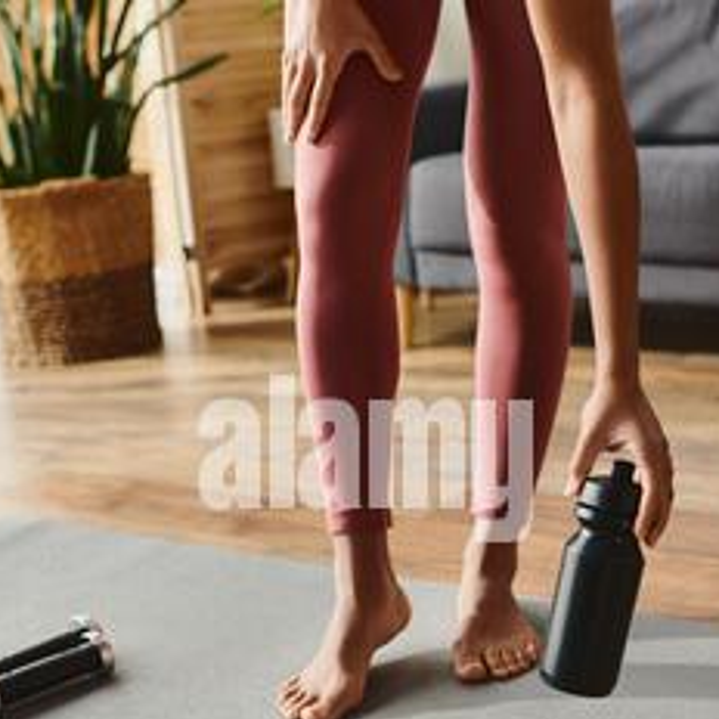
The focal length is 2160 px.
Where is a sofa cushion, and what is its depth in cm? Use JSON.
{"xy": [674, 202], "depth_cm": 335.5}
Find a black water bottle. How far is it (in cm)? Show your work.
Position in the image: (596, 587)
Endpoints: (577, 692), (621, 463)
Apparent span = sqrt((621 - 577)^2 + (692 - 463)^2) = 233 px
Real span: about 22.5 cm
Distance = focal length * real span / apparent span = 2160 * 22.5 / 233 = 208.6 cm
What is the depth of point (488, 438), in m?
2.34
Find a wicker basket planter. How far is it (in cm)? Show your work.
Position in the image: (69, 271)
Endpoints: (48, 184), (94, 361)
Apparent span = sqrt((94 - 48)^2 + (361 - 184)^2) = 183 px
Real span: about 32.3 cm
Distance = focal length * real span / apparent span = 2160 * 32.3 / 183 = 381.2 cm
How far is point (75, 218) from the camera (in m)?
3.77
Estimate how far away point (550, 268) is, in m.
2.31
